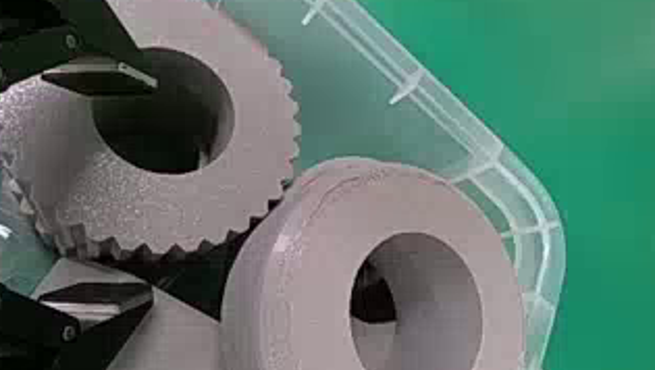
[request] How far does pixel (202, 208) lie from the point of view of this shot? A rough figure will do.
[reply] 15 cm
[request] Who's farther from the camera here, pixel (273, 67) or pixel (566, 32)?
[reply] Pixel (566, 32)
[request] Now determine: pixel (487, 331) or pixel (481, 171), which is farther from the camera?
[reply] Pixel (481, 171)
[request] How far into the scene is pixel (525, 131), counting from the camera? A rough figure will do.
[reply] 43 cm
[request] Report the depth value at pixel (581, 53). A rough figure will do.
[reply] 51 cm
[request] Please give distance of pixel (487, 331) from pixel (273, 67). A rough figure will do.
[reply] 13 cm
